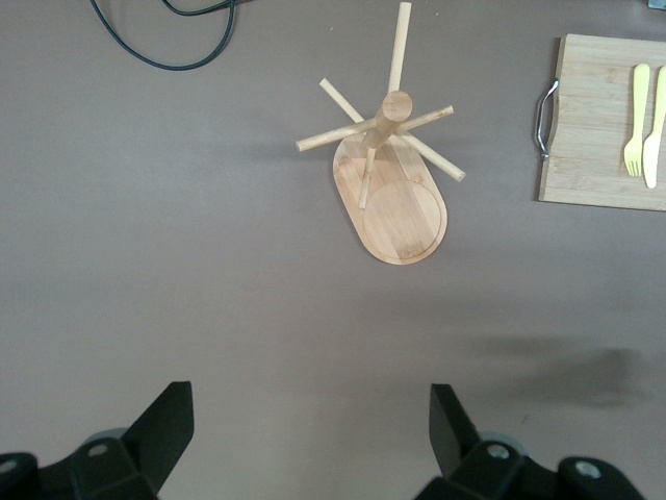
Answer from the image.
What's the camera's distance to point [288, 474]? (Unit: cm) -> That's 67.6 cm.
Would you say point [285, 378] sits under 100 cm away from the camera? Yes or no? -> Yes
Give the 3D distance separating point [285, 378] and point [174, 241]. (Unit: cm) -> The distance is about 28.0 cm.
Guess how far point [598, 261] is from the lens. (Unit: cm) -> I'd say 63.7 cm.
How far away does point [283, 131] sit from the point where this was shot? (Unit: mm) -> About 604 mm.
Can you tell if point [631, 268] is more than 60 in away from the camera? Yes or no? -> No
